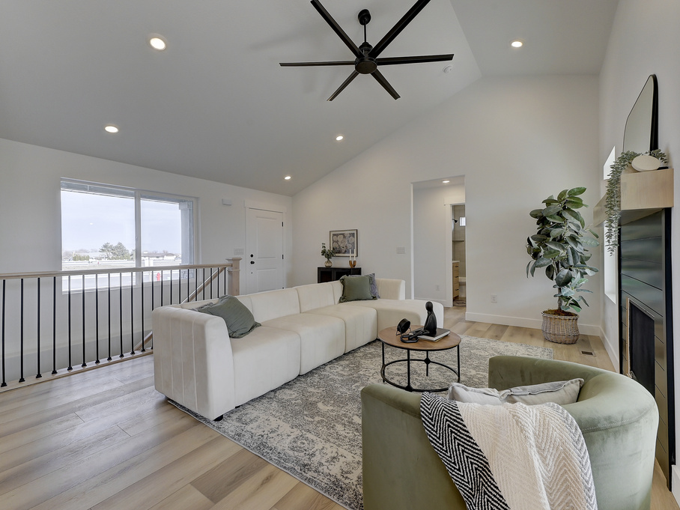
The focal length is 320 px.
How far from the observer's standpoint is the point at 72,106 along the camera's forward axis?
3.56 metres

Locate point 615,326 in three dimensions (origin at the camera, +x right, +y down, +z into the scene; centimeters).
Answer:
(277, 72, 306)

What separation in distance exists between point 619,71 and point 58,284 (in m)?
6.49

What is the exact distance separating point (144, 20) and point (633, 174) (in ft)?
12.6

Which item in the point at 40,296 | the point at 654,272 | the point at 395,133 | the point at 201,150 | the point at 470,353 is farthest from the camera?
the point at 395,133

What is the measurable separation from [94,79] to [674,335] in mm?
4928

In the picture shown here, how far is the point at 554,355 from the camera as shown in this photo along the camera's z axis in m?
3.34

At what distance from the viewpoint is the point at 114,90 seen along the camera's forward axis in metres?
3.46

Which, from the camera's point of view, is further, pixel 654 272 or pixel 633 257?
pixel 633 257

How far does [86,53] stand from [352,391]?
151 inches

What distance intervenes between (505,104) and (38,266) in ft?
21.6

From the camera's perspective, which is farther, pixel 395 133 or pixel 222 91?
pixel 395 133

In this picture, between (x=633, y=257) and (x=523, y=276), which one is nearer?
(x=633, y=257)

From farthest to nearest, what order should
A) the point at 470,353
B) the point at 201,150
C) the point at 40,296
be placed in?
the point at 201,150 → the point at 40,296 → the point at 470,353

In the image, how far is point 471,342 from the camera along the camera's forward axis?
12.4 feet

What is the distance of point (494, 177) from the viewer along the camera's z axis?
4.69 m

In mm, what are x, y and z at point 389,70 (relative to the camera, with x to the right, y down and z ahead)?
(675, -2446, 4196)

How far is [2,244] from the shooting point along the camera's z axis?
12.4ft

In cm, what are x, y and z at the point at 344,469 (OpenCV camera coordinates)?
(3, 112, 166)

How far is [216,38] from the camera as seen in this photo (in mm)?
3229

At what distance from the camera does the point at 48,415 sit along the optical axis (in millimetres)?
2333

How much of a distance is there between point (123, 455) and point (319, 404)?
3.87ft

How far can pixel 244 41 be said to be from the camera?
335 centimetres
